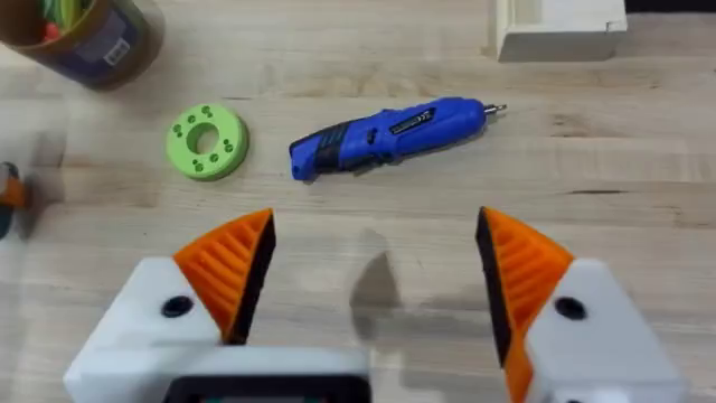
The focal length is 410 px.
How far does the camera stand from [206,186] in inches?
18.14

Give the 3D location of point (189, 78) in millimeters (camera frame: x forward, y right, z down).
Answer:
(499, -211, -142)

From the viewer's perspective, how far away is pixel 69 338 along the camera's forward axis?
17.25 inches

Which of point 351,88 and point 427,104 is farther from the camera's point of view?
point 351,88

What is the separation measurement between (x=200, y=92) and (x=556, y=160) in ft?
1.34

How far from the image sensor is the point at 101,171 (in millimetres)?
484

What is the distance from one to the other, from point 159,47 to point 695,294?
642 mm

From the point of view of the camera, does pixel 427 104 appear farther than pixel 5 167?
No

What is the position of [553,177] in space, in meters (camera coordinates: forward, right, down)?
(0.413, 0.192, -0.018)

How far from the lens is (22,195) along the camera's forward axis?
0.47 m

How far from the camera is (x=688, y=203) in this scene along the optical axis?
0.39 metres

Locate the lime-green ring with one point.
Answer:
(206, 141)

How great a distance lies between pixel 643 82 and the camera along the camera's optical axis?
0.42 m

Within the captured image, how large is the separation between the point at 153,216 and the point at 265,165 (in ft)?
0.46

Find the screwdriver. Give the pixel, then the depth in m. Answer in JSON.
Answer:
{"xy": [385, 133], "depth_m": 0.404}

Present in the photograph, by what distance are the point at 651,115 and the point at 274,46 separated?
1.377ft

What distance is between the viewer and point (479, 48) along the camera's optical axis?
45.9cm

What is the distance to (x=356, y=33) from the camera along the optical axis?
48.5 centimetres

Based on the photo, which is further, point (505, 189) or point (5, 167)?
point (5, 167)
